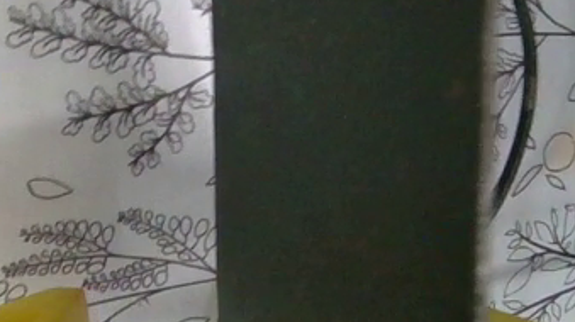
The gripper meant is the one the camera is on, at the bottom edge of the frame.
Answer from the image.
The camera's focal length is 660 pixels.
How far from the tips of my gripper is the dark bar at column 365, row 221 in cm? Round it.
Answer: around 5 centimetres
